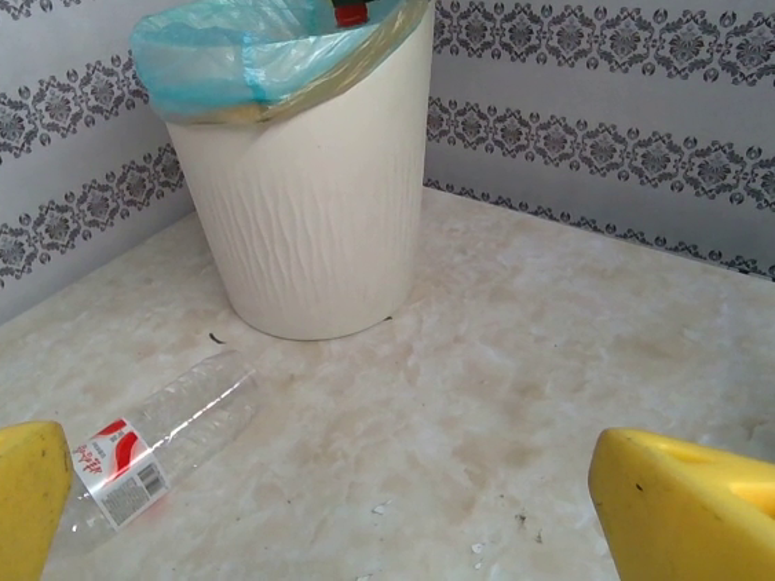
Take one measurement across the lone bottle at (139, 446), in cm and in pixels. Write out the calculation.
True size ≈ 6.8 cm
Opposite edges: (118, 419), (172, 487)
Apparent size = √((172 - 118)² + (487 - 419)²) = 87 px
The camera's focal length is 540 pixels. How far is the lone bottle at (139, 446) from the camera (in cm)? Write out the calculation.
Depth = focal length · true size / apparent size = 540 · 6.8 / 87 = 42.2 cm
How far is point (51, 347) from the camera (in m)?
0.591
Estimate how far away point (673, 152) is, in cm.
61.9
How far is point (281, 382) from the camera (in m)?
0.515
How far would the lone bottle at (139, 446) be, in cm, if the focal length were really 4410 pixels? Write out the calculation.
Depth = focal length · true size / apparent size = 4410 · 6.8 / 87 = 344.7 cm
